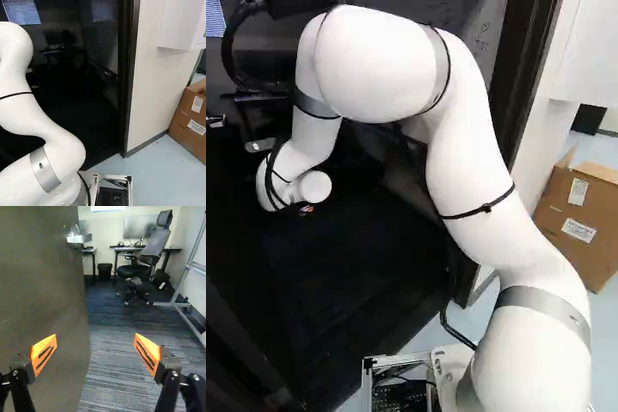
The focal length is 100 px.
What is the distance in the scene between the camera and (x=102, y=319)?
150.4 centimetres

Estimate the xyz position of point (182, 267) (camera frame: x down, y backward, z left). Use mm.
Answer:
(-760, -2002, -1447)

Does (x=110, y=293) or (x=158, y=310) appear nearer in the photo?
(x=158, y=310)

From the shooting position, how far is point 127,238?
2.324 metres

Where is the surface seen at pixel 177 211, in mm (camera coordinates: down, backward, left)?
(-1927, -2140, -1464)

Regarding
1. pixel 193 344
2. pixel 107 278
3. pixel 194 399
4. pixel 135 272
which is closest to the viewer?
pixel 194 399

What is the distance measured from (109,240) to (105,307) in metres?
1.695

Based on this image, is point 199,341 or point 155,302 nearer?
point 199,341

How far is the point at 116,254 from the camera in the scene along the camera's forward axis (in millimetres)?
2480

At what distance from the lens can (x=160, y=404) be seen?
0.080 meters

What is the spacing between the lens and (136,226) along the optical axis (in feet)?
7.066

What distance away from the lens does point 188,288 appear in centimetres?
178.4

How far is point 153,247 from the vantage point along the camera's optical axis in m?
1.574

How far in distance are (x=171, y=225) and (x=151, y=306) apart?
1.887 m

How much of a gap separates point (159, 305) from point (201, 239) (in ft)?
2.946

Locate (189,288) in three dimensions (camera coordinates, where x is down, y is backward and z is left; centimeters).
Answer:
(-32.7, -177.4, -138.3)

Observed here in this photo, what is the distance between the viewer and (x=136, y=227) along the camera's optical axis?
2.162 meters

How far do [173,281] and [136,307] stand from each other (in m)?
1.168

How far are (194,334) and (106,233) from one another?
2493 mm

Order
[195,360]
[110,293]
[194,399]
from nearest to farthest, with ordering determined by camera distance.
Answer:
[194,399] → [195,360] → [110,293]

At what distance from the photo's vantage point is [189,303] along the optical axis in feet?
5.661

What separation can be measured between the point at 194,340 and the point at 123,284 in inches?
68.02
